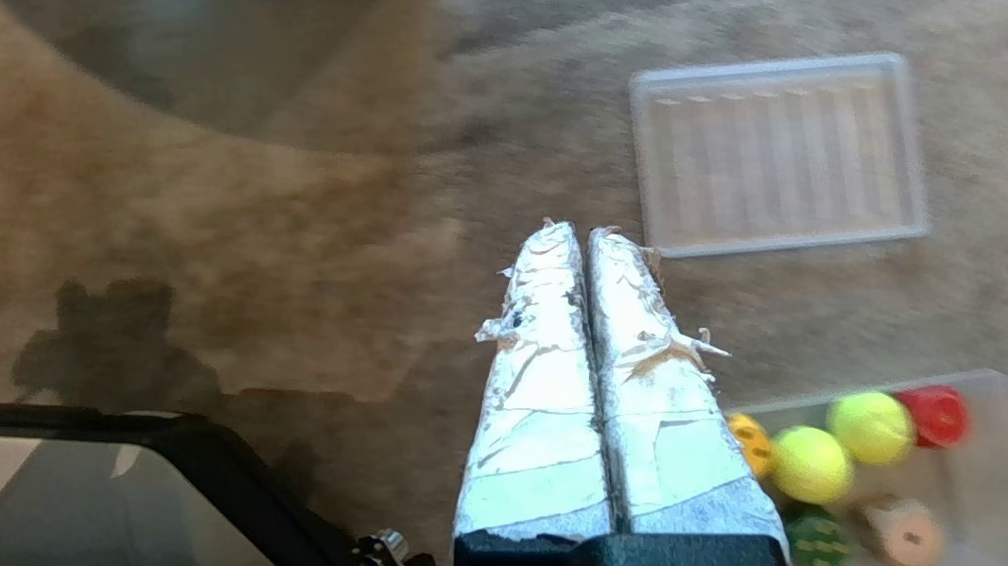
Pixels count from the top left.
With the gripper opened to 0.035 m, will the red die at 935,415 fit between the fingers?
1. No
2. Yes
1. No
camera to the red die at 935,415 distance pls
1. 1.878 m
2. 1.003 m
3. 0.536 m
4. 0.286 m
3. 0.536 m
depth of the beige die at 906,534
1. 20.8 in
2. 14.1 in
1. 20.8 in
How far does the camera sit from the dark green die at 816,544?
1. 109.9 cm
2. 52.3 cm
2. 52.3 cm
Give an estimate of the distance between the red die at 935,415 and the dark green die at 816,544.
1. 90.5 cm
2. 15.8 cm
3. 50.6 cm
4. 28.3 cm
2. 15.8 cm
